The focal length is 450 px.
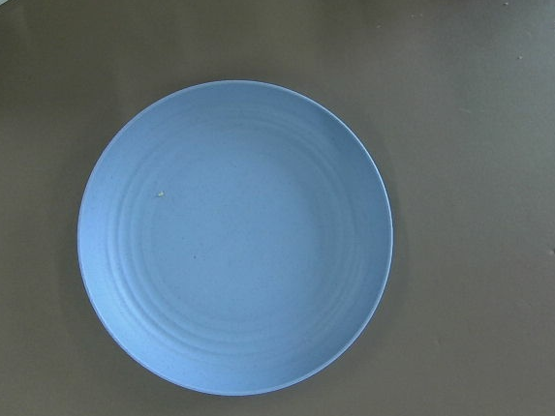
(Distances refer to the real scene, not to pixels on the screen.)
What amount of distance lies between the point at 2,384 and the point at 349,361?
0.844ft

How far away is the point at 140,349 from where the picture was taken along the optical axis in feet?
1.057

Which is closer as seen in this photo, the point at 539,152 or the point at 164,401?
the point at 164,401

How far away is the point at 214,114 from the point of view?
0.348 m

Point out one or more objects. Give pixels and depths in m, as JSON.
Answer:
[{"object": "plate", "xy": [236, 236], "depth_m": 0.348}]

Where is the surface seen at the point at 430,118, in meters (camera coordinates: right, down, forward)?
(0.126, -0.074, 0.374)

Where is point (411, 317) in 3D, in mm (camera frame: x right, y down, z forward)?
(105, 87, 360)

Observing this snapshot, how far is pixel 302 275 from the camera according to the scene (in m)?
0.350

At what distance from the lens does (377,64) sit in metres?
0.373

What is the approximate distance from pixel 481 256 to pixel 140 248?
0.887ft

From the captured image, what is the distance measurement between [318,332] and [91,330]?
0.169 metres

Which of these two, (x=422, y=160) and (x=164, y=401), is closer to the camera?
(x=164, y=401)

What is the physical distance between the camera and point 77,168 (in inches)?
13.46

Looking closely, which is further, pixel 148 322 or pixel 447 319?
pixel 447 319

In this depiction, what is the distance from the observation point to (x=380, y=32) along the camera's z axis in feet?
1.230

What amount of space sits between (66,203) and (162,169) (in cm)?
7.7

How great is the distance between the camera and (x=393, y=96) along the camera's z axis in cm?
37.2

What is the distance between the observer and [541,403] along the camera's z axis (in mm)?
365
